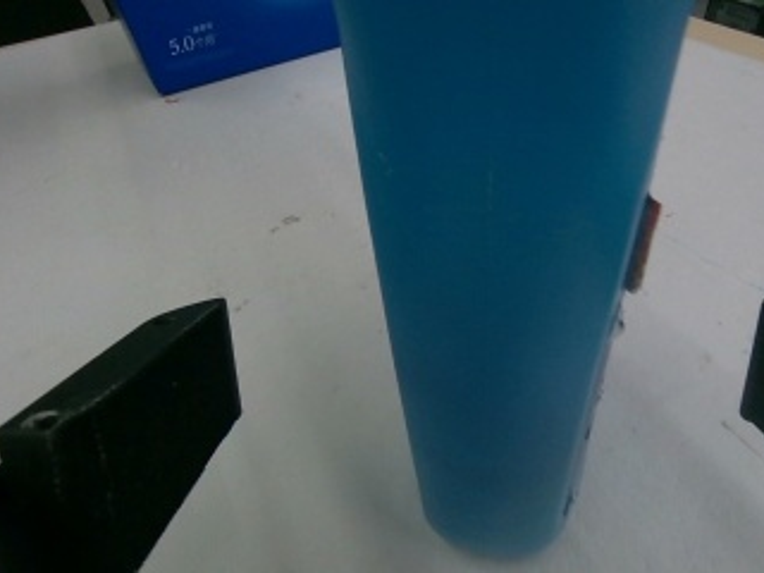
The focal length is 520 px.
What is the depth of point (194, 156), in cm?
31.3
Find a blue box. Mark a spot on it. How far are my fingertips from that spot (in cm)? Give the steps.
Where the fingertips would meet: pixel (481, 326), depth ≈ 11.2 cm
Blue box: pixel (204, 41), depth ≈ 36.9 cm
Ahead = object depth - fingertip depth = 36.9 - 11.2 = 25.7 cm
Right of the fingertips ≈ -17.8 cm
Down from the fingertips ≈ -18.5 cm
Straight-line distance = √(ahead² + right² + down²) = √(25.7² + (-17.8)² + (-18.5)²) = 36.3 cm
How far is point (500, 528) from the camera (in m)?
0.13
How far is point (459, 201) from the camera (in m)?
0.07
